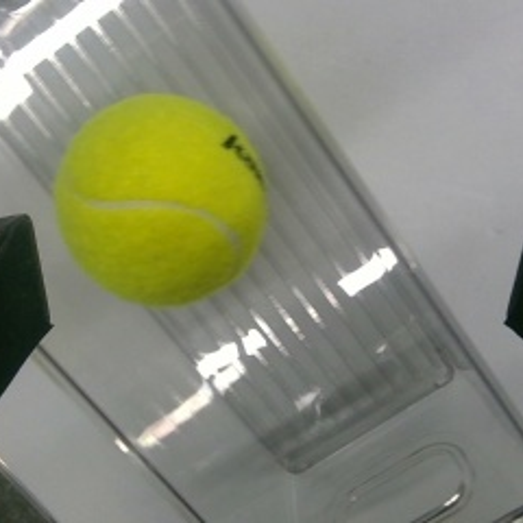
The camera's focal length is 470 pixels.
Ignore everything else; how wide is the yellow tennis ball seen at (x=160, y=199) (inches)? Leave out the unit. Answer: 2.4
